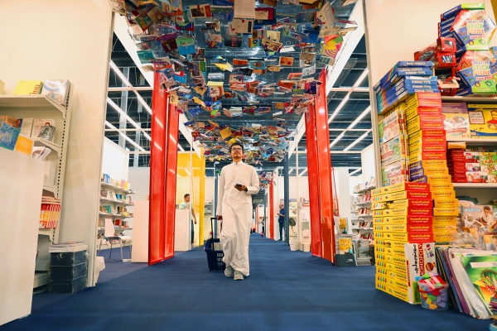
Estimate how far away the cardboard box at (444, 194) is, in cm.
272.7
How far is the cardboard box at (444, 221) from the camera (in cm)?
271.9
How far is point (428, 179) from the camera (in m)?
2.748
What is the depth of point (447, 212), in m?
2.691
